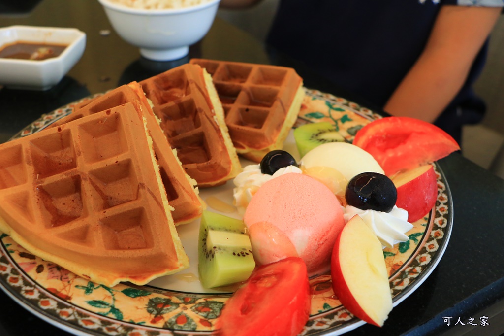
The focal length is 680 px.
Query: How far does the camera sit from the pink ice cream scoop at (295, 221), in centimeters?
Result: 39.4 centimeters
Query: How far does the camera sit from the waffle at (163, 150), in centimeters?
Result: 42.8 centimeters
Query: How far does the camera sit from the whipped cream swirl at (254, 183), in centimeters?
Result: 43.8 centimeters
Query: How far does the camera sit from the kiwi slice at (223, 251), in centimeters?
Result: 37.8 centimeters
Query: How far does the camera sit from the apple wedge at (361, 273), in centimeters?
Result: 36.4 centimeters
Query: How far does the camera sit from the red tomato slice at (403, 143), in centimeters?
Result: 46.1 centimeters
